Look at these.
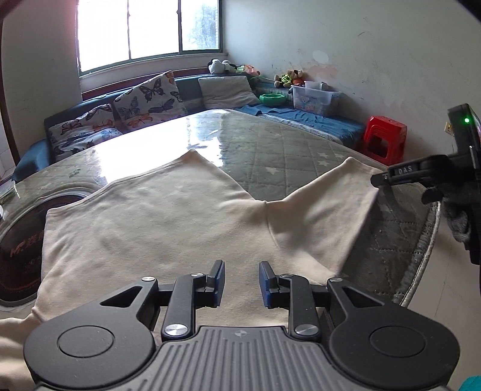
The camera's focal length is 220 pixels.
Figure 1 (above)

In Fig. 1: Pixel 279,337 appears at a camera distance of 2.4in.
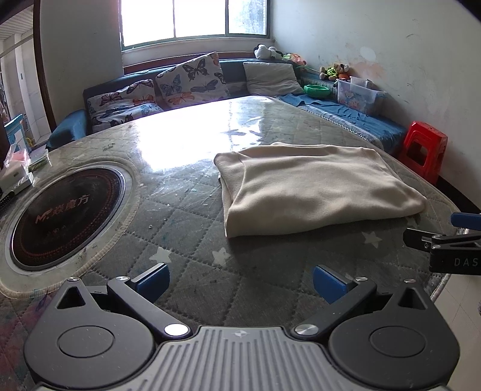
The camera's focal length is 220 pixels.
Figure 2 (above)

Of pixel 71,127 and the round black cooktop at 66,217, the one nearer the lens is the round black cooktop at 66,217.
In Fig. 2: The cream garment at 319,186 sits 10.4in from the camera.
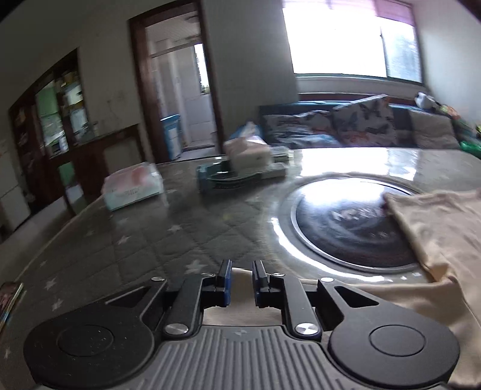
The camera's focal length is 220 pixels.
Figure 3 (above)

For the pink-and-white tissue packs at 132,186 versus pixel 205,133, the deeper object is pixel 205,133.
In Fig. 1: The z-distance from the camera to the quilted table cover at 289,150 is 16.5in.
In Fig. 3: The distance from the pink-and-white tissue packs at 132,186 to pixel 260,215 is 10.6in.
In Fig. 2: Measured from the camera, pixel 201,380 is 1.7in away.
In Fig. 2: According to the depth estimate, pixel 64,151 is 17.2in from the camera.
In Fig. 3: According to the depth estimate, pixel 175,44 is 129.7in from the camera.
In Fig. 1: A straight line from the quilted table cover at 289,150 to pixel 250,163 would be 3.8in long.
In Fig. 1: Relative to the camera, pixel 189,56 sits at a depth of 95.0in.
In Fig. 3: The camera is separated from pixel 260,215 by 12.8in.
